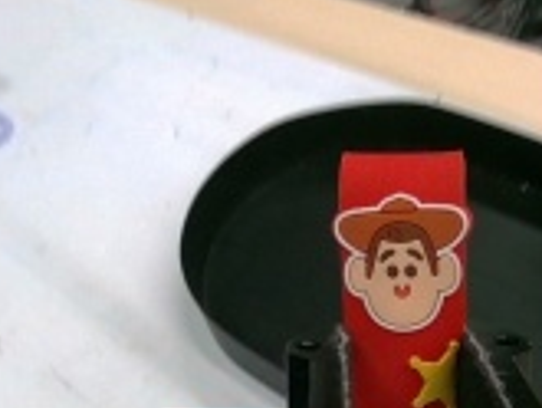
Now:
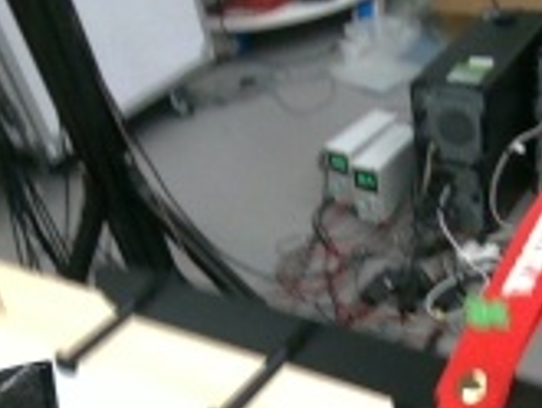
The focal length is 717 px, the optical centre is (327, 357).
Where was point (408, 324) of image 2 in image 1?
hidden
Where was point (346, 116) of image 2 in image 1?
out of view
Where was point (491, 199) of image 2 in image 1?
out of view
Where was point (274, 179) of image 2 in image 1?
out of view
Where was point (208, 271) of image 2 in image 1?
hidden
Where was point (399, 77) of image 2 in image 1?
out of view
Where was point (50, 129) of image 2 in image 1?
out of view
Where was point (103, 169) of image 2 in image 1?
out of view
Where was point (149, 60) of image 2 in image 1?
out of view
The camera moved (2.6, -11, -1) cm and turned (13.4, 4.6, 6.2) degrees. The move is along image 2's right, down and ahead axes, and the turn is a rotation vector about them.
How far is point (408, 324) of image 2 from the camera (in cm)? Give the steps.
Same point in image 1: hidden, so can't triangulate
Depth by eye ≈ 144.6 cm
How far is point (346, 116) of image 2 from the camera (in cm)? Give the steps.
Same point in image 1: out of view, so can't triangulate
Depth by eye ≈ 217.0 cm
